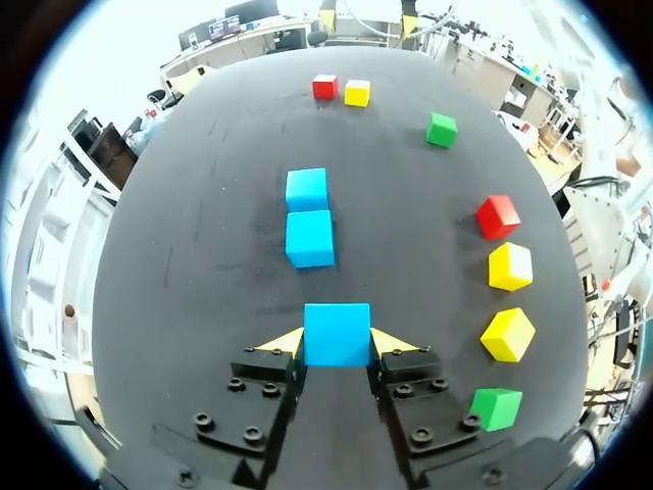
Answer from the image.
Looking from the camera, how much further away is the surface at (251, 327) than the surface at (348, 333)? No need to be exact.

About 2 inches.

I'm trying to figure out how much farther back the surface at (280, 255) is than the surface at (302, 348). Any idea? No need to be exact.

Something like 3 inches.

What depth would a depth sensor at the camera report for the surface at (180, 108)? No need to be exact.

Approximately 12 inches.

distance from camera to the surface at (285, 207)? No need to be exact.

I'd estimate 7 inches.

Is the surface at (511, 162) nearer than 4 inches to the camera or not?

No

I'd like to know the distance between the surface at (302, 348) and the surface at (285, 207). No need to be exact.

5 inches

